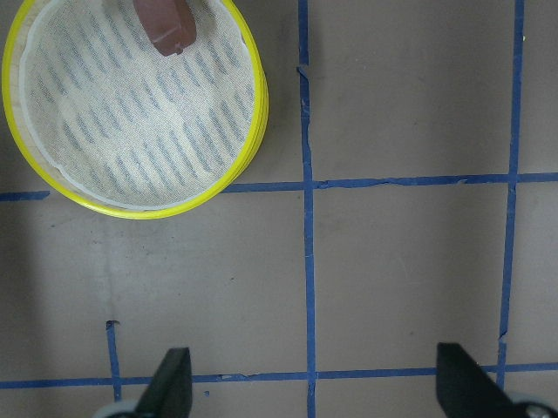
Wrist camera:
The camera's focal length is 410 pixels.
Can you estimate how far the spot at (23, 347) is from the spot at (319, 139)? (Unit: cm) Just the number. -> 44.7
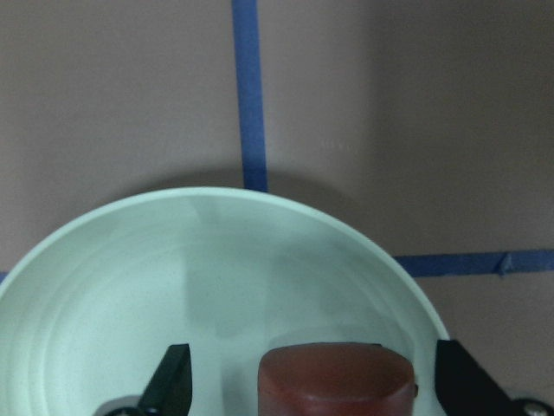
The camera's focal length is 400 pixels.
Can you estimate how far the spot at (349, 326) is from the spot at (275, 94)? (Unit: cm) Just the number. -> 10.3
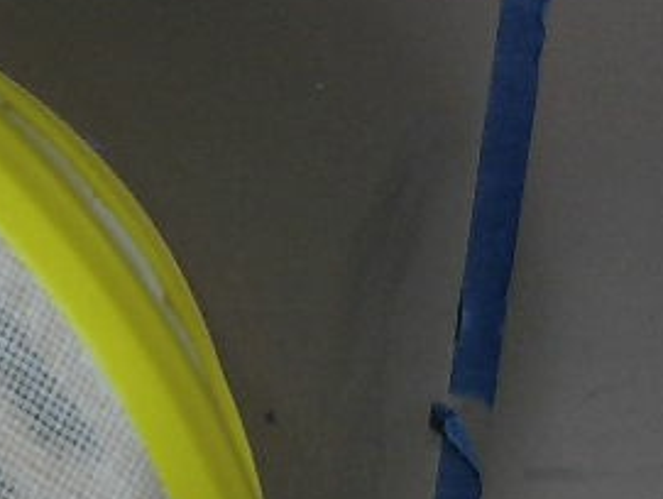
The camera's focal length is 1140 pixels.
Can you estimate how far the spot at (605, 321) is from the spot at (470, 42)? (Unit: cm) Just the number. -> 6.6
